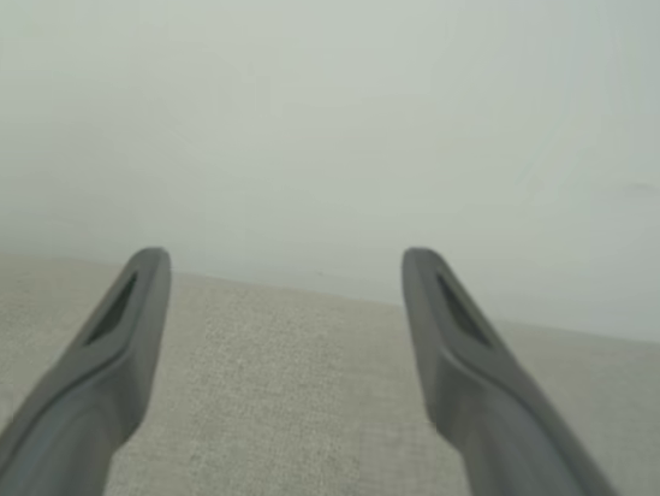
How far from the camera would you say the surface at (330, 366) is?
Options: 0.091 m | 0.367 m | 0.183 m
0.367 m
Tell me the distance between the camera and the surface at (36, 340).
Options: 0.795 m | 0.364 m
0.364 m
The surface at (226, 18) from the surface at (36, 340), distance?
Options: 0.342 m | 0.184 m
0.342 m
